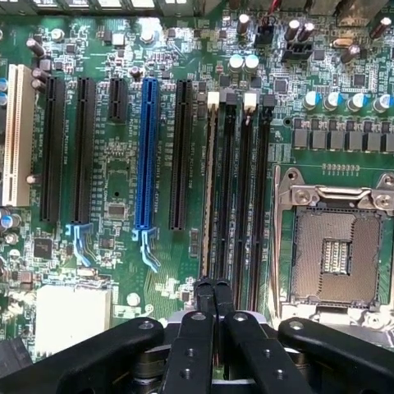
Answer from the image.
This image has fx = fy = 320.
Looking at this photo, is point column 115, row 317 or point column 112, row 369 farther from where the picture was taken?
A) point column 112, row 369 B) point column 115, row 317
B
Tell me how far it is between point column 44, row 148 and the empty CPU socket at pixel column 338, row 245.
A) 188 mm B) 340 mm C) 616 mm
A
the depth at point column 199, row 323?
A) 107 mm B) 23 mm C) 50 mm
A
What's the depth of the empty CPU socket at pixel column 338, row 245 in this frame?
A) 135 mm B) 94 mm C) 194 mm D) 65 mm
C
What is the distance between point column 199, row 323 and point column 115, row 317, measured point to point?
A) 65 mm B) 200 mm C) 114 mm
C
